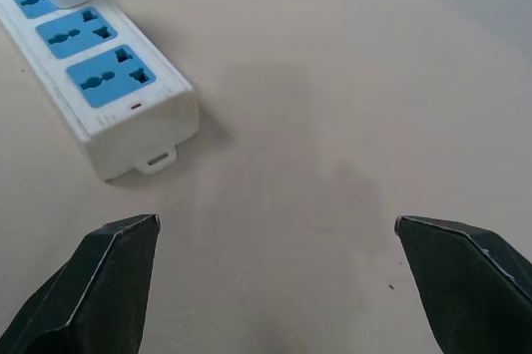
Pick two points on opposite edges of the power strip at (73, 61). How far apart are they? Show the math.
Actual size: about 5.7 cm
Opposite edges: (42, 82), (133, 25)
Size in the image = sqrt((133 - 42)^2 + (82 - 25)^2) = 107 px
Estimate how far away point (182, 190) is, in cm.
19.8
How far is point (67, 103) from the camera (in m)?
0.18
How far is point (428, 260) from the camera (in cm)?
8.9
